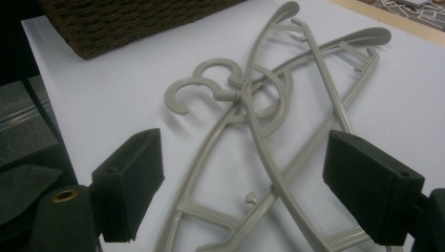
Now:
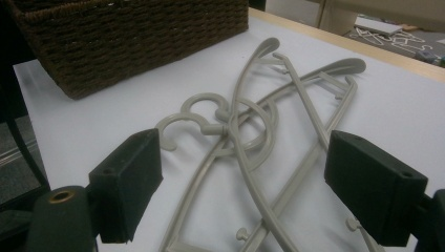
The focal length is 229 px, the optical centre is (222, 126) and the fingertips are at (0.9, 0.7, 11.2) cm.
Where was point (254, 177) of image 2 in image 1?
[265, 144]
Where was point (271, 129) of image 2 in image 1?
[285, 98]
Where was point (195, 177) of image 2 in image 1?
[206, 143]
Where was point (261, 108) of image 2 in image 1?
[276, 77]
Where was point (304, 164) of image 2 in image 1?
[317, 134]
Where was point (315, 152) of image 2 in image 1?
[329, 123]
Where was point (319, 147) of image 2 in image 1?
[334, 119]
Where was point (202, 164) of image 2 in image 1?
[212, 130]
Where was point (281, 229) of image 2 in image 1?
[291, 196]
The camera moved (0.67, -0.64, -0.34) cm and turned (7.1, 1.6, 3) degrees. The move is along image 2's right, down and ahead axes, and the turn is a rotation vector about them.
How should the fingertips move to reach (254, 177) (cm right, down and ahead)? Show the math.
Same point in image 1: (265, 144)
Lens distortion: small
Without the rotation = (265, 144) rotated by (-7.1, -1.6, -3) degrees = (261, 171)
Shift in x = 261 - 254 = 7 px, too small to triangulate
Estimated depth ≈ 23.7 cm
Right of the camera = (x - centre x) * depth / focal length = (254 - 222) * 23.7 / 229 = 3.3 cm
Down from the camera = (y - centre y) * depth / focal length = (177 - 126) * 23.7 / 229 = 5.3 cm
Offset = (right, down, depth) - fingertips = (3.3, 5.3, 23.7) - (0.9, 0.7, 11.2) = (2.4, 4.6, 12.5) cm
Between the fingers? no
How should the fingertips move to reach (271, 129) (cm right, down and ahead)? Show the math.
Same point in image 1: (285, 98)
Lens distortion: small
Without the rotation = (285, 98) rotated by (-7.1, -1.6, -3) degrees = (277, 124)
Shift in x = 277 - 271 = 6 px, too small to triangulate
Estimated depth ≈ 26.0 cm
Right of the camera = (x - centre x) * depth / focal length = (271 - 222) * 26.0 / 229 = 5.6 cm
Down from the camera = (y - centre y) * depth / focal length = (129 - 126) * 26.0 / 229 = 0.3 cm
Offset = (right, down, depth) - fingertips = (5.6, 0.3, 26.0) - (0.9, 0.7, 11.2) = (4.7, -0.4, 14.8) cm
Between the fingers? no
